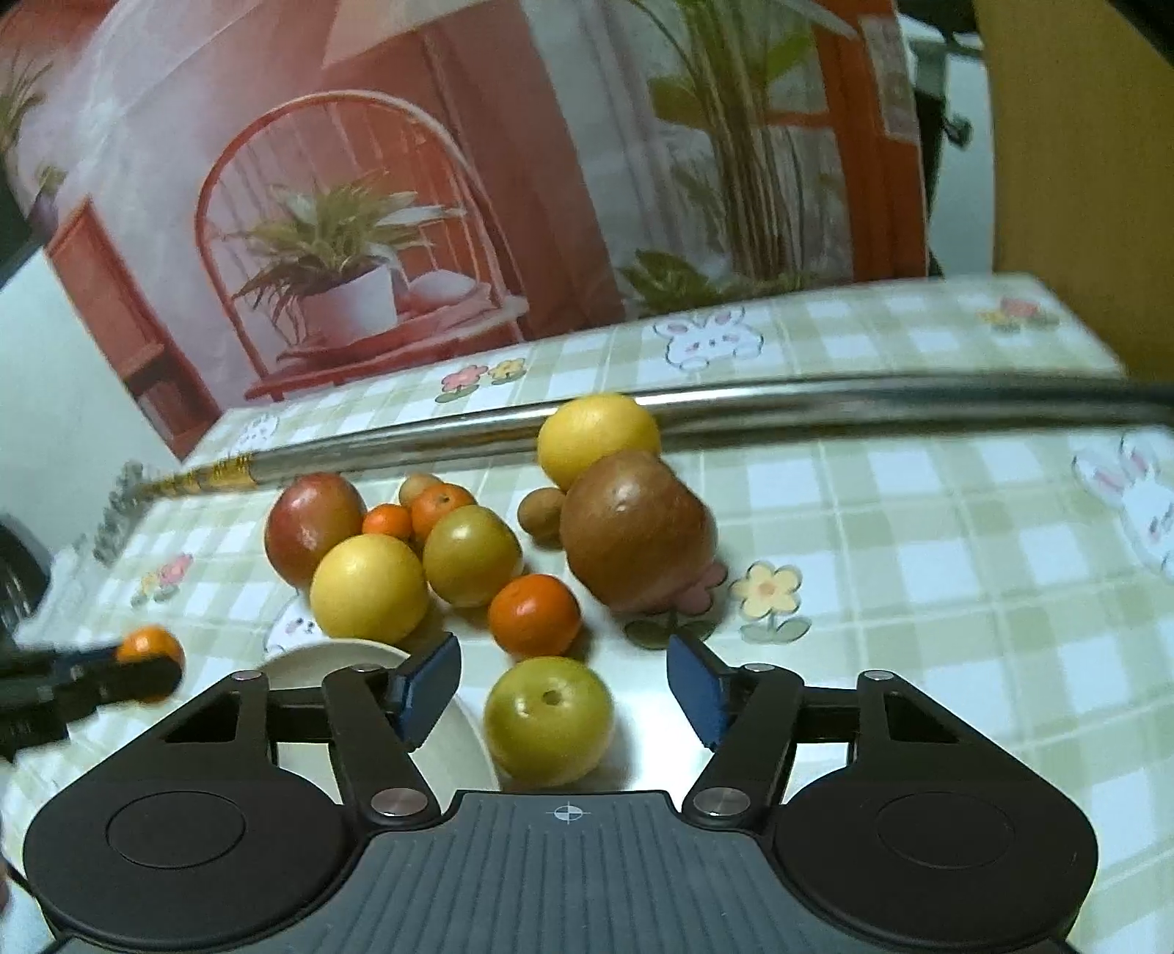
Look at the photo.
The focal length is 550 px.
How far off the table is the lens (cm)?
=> approximately 19.3 centimetres
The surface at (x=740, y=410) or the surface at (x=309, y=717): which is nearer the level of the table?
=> the surface at (x=740, y=410)
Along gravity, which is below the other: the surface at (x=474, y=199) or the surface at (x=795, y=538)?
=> the surface at (x=795, y=538)
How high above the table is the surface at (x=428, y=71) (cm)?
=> approximately 26.6 centimetres
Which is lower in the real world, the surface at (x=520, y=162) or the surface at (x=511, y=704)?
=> the surface at (x=511, y=704)
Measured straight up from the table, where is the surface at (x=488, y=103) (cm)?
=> approximately 20.5 centimetres
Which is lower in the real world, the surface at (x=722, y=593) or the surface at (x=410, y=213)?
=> the surface at (x=722, y=593)
